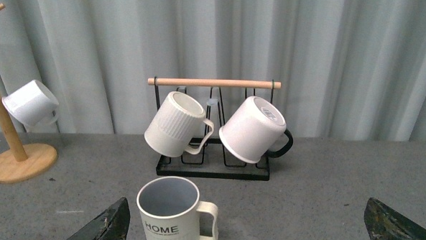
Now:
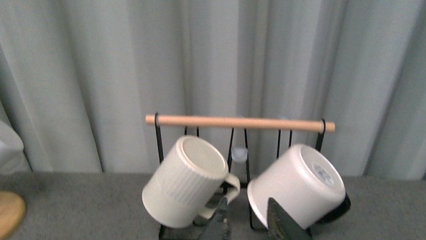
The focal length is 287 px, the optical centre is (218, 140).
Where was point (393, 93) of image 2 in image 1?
[337, 68]
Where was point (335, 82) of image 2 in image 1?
[294, 61]
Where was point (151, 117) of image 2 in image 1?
[152, 79]
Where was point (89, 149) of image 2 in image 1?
[104, 114]
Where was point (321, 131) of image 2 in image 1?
[271, 88]
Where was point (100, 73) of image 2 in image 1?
[114, 52]
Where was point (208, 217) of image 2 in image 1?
[193, 153]
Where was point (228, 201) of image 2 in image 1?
[206, 139]
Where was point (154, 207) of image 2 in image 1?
[153, 141]
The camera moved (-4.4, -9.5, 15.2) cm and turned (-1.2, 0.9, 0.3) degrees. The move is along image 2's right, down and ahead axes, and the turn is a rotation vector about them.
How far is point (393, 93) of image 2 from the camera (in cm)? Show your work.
In image 1: (337, 68)
Lens distortion: small
Corrected for the turn = (337, 68) rotated by (1.2, -0.9, -0.3) degrees = (332, 61)
Disparity in x = 332 − 393 = -61 px
Pixels from centre = 332 − 218 = 114 px
Depth = (focal length × move right − pixels from centre × move ahead) ÷ disparity = (287 × (-4.4) − 114 × 15.2) ÷ (-61) = (-1262.8 − 1732.8) ÷ (-61) = -2995.6 ÷ (-61) = 49.1 cm
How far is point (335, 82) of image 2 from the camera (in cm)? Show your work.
In image 1: (294, 61)
Lens distortion: small
Corrected for the turn = (294, 61) rotated by (1.2, -0.9, -0.3) degrees = (289, 54)
Disparity in x = 289 − 335 = -46 px
Pixels from centre = 289 − 218 = 71 px
Depth = (focal length × move right − pixels from centre × move ahead) ÷ disparity = (287 × (-4.4) − 71 × 15.2) ÷ (-46) = (-1262.8 − 1079.2) ÷ (-46) = -2342 ÷ (-46) = 50.9 cm
